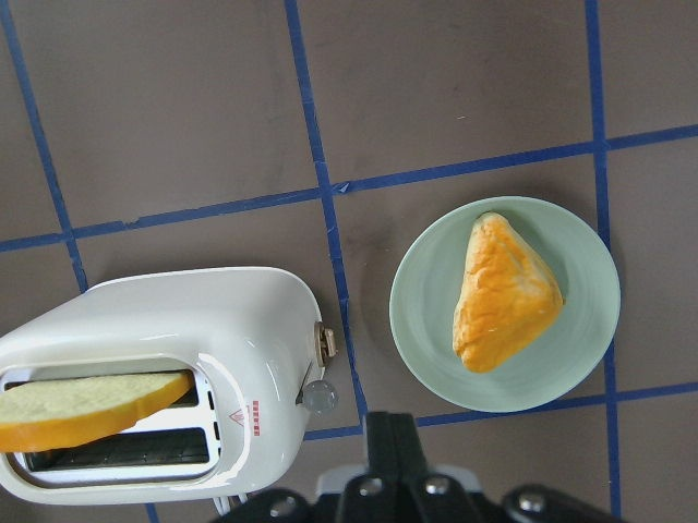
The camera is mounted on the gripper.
* **point [199, 34] distance from viewpoint:** 0.421 metres
* **point [85, 314] range from camera:** 0.364 metres
* **estimated depth of point [435, 305]:** 0.464 metres
